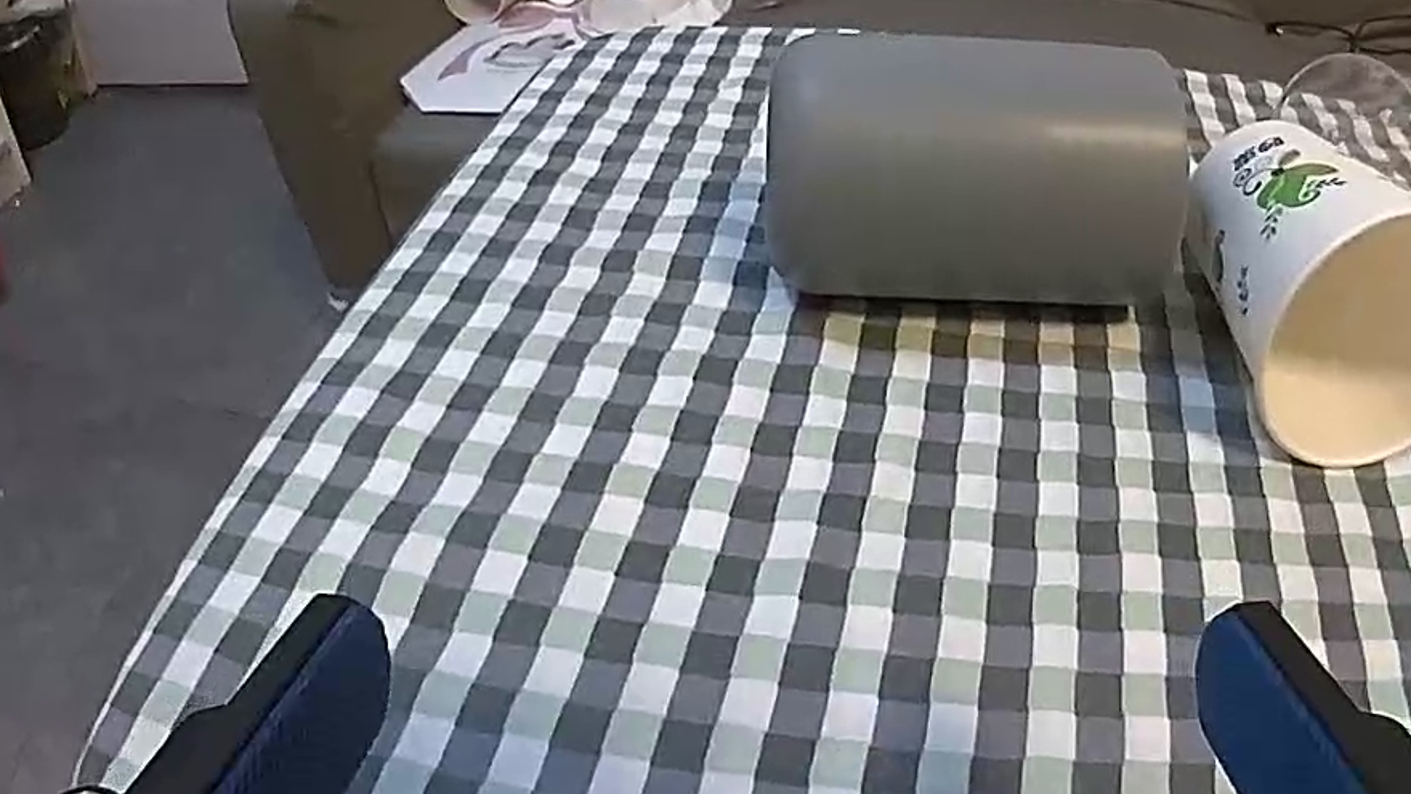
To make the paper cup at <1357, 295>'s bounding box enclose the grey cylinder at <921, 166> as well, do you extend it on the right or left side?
left

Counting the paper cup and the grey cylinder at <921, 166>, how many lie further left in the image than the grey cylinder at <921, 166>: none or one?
none

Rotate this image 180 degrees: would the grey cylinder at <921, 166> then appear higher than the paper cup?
no

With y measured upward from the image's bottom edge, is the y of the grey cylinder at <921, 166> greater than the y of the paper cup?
yes

